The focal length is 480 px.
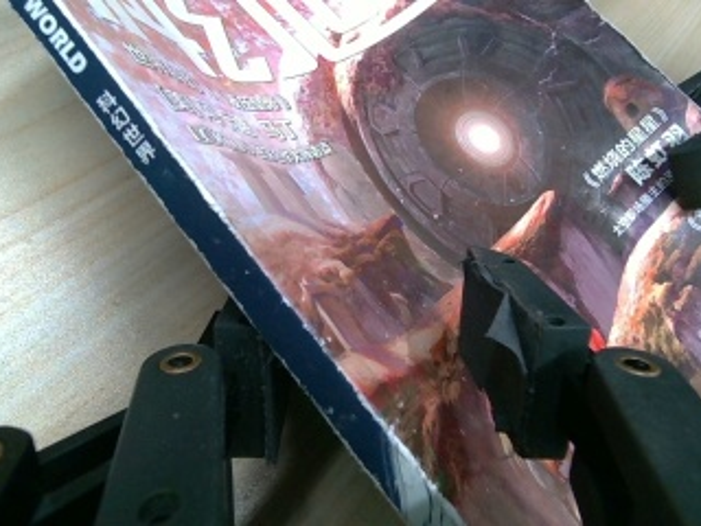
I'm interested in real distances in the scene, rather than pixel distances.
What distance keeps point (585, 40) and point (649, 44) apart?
118 mm

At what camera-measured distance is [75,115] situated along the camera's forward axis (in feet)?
0.38

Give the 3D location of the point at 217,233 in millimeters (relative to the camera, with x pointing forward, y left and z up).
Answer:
(72, 20, 4)

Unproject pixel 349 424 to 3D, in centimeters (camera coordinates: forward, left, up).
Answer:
(7.0, 0.0, -2.4)

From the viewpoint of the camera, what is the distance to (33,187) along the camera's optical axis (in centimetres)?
10.4

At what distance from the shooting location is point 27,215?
0.330 ft

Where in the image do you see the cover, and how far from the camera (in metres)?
(404, 165), 0.123 metres

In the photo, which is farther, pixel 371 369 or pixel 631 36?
pixel 631 36

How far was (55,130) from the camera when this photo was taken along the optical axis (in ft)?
0.37

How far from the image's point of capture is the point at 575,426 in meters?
0.07

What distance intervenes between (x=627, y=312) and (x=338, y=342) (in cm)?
9.4

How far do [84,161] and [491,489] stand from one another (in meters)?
0.11

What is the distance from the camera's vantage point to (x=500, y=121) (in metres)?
0.15

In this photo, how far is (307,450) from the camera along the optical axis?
97 millimetres

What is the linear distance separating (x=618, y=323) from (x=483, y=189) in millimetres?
49

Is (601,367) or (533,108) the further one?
(533,108)

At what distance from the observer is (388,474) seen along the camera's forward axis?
0.07 meters

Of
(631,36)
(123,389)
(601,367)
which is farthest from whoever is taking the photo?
(631,36)
